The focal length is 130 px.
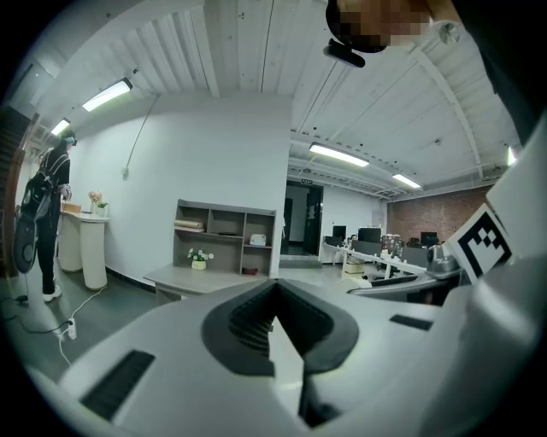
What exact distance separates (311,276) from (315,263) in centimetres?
86.3

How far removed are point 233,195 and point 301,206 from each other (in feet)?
11.072

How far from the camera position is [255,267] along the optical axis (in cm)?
113.7

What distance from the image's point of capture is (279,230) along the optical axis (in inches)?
47.16

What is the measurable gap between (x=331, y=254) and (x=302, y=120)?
3812 millimetres

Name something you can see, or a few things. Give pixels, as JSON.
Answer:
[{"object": "backpack", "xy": [42, 212]}]

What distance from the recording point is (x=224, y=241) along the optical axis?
1108mm

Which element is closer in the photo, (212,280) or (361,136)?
(212,280)

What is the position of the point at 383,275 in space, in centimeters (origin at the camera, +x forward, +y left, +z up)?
(287.3, -314.2, -165.6)

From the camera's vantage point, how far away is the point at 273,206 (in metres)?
1.202

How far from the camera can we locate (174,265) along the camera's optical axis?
0.921 metres

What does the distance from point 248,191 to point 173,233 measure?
0.819 metres

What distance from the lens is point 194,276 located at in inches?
32.43

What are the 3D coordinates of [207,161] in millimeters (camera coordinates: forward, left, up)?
(1103, 648, 547)

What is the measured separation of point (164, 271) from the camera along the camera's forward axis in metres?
0.772

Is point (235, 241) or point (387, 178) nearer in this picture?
point (235, 241)

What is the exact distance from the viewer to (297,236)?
4.174 m

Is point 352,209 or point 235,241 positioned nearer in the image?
point 235,241
